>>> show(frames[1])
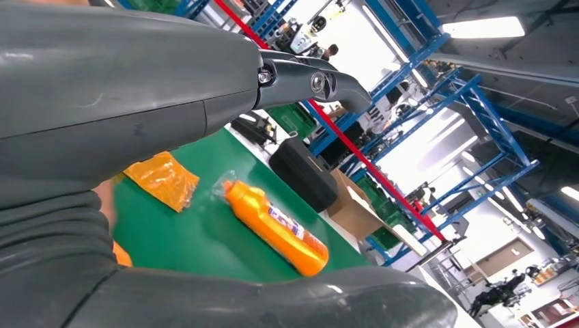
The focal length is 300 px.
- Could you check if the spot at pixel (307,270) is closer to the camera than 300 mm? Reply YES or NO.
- NO.
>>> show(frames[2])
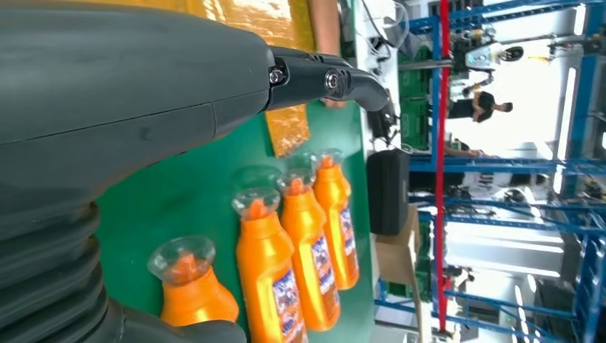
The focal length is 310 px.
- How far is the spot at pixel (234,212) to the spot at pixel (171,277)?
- 136 mm.
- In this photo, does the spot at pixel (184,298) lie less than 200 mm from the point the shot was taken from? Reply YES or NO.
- NO.
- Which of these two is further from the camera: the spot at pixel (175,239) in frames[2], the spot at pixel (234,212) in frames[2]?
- The spot at pixel (234,212) in frames[2].
